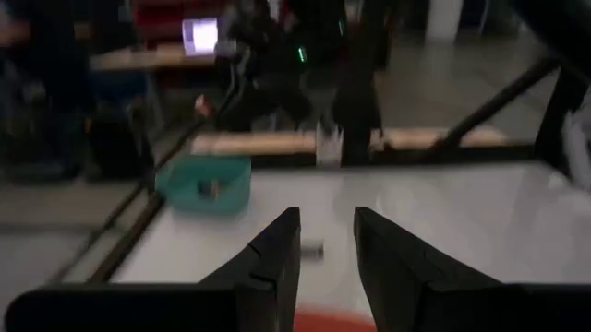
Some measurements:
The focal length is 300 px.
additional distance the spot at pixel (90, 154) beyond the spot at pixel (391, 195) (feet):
5.5
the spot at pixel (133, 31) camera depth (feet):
10.6
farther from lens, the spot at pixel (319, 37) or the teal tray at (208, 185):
teal tray at (208, 185)
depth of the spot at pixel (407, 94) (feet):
11.2
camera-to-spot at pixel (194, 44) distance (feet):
9.1
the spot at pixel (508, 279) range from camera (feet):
1.2
